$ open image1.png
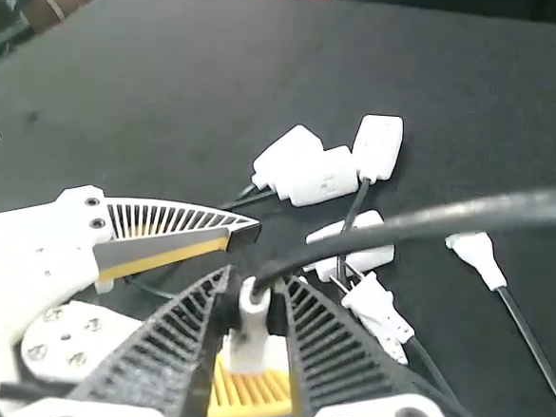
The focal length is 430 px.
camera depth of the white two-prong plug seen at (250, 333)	125 millimeters
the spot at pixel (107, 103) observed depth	413 millimeters
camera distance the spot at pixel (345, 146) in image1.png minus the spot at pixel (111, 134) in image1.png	-94 millimeters
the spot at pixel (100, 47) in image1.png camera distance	473 millimeters
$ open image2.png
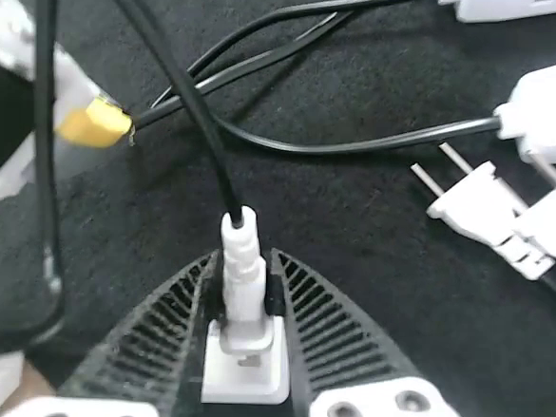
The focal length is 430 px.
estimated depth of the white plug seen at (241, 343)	124 millimeters
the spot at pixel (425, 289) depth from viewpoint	147 millimeters
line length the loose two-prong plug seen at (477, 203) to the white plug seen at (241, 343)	88 millimeters
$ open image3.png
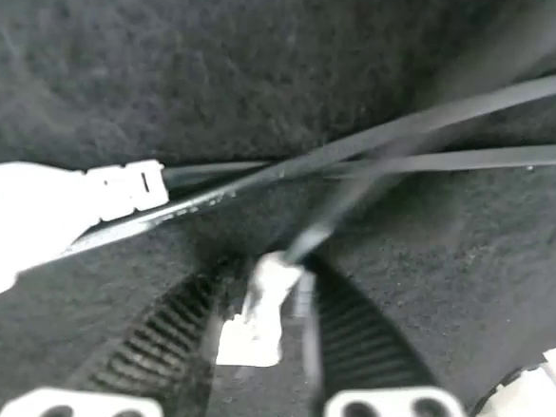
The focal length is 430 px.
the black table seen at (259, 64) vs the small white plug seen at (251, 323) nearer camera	the black table
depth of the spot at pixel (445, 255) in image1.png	251 millimeters
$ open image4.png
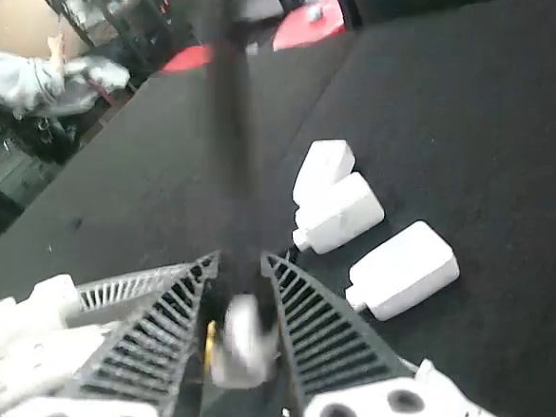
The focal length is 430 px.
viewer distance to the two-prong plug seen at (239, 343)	112 millimeters
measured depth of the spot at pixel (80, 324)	158 millimeters
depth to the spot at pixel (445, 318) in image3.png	158 millimeters
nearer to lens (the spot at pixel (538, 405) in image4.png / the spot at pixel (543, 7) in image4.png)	the spot at pixel (538, 405) in image4.png
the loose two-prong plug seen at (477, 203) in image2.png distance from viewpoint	143 millimeters
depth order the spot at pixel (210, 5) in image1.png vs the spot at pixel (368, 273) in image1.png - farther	the spot at pixel (210, 5) in image1.png
